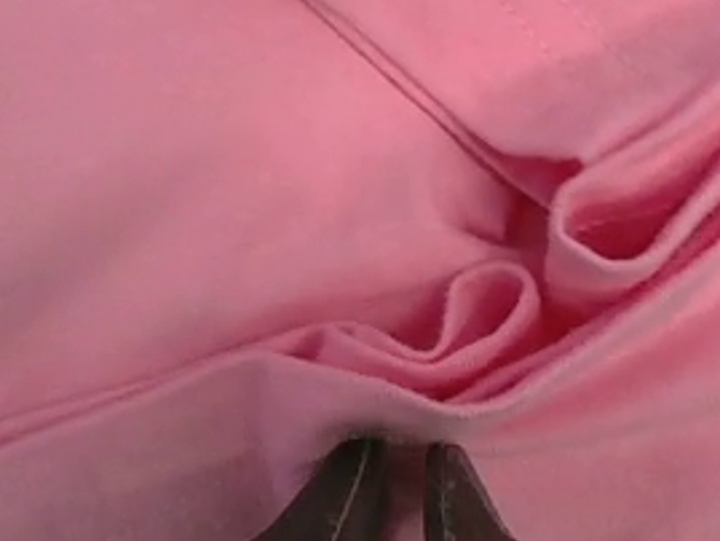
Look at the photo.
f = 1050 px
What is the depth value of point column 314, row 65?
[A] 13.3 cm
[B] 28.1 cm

A

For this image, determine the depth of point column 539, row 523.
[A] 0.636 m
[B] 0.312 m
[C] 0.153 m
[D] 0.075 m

C

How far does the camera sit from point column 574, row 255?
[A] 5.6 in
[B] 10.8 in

A

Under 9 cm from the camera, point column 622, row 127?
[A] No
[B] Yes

A

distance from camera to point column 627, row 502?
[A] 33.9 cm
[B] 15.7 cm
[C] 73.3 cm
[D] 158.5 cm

B

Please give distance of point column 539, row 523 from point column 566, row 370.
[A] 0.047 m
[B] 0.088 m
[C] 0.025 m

C

